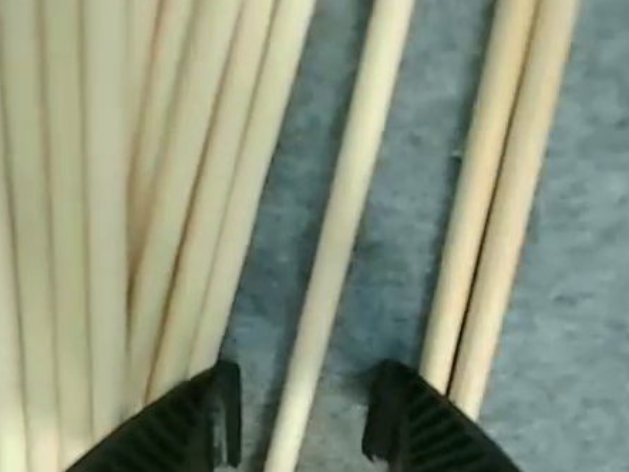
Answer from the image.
Could you work out the distance between the point at column 266, row 368 and the point at column 514, row 390? Measure in m. Tell me briefly. -> I get 0.047 m.
From where this photo was taken, how far away is the point at column 424, row 216? Measure in m. Tell me briefly. -> Somewhere near 0.116 m.
What is the Euclidean distance between the point at column 457, row 141 and the point at column 513, row 331? Measure in m. Tell me briefly. -> 0.036 m or so.
How far into the scene is the point at column 598, row 307, counting from the camera? Measure in m. Tell me briefly. -> About 0.114 m.
I'd like the distance from the camera to the point at column 514, row 390. Measure in m. Tell me briefly. -> The point at column 514, row 390 sits about 0.118 m away.
Length of the straight line joining the point at column 424, row 216 and the point at column 598, row 307? Measure in m. Tell me briefly. -> Just about 0.034 m.
Let me know the depth of the point at column 266, row 368. Measure in m. Tell me briefly. -> I'd say 0.127 m.
Is the point at column 457, row 141 more than 0.054 m from where the picture was taken? True or false? -> True.
